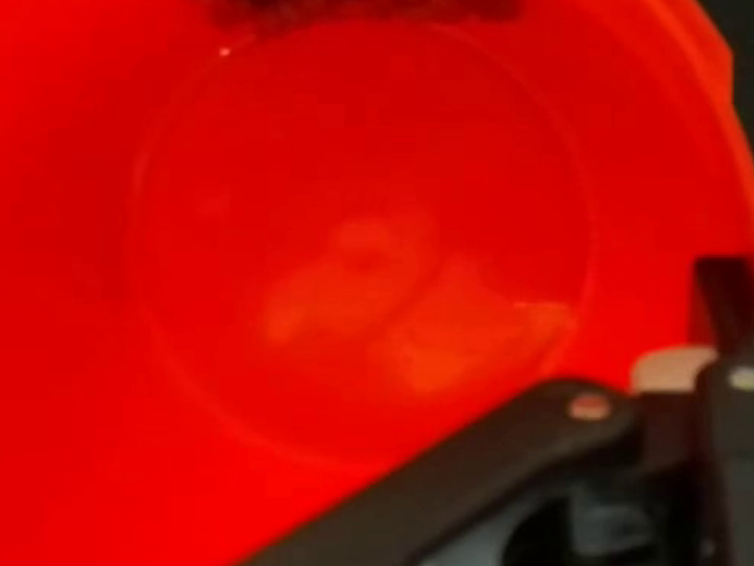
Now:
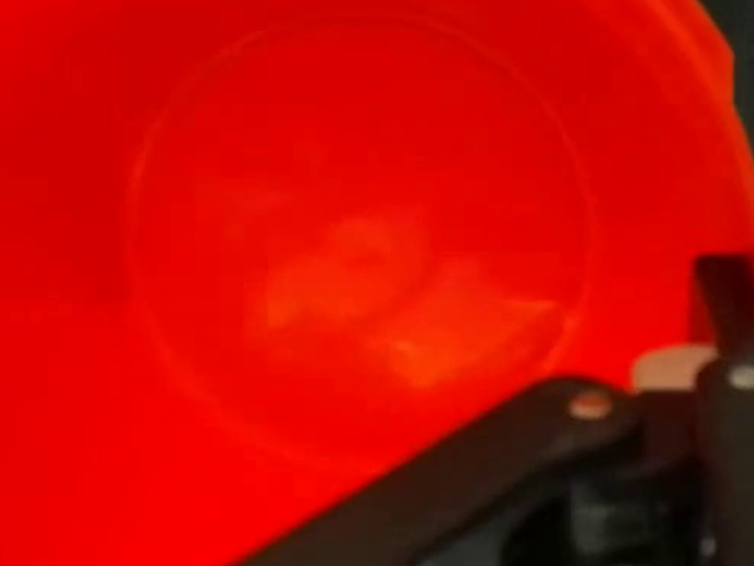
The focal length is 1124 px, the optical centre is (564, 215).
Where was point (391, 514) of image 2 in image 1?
on the gripper
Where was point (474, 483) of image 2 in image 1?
on the gripper
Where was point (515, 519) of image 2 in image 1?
on the gripper
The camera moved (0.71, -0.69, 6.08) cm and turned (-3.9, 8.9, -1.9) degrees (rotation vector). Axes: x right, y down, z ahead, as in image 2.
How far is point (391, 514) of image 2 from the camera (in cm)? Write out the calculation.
In image 1: it moves with the camera, so can't triangulate
Depth by eye ≈ 10.1 cm
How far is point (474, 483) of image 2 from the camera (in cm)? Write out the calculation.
In image 1: it moves with the camera, so can't triangulate
Depth by eye ≈ 10.5 cm
